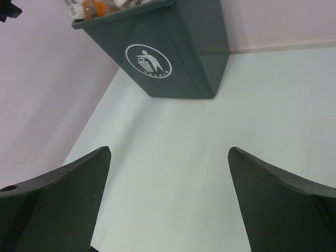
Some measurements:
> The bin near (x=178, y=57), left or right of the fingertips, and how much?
2.1 cm to the right
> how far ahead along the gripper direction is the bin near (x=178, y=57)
about 35.9 cm
